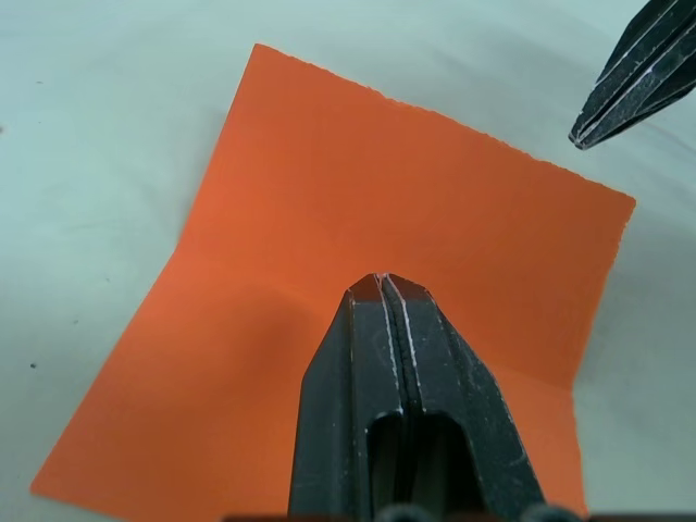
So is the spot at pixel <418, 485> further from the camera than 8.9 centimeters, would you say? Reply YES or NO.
NO
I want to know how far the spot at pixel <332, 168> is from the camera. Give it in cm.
Roughly 13.0 centimeters.
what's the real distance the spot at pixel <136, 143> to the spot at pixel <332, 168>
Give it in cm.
That's roughly 7.0 centimeters.
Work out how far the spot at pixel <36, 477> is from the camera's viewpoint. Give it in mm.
92 millimeters or so.
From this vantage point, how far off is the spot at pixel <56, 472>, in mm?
The depth is 93 millimeters.
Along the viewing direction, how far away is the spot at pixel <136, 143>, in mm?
145 millimeters or so.
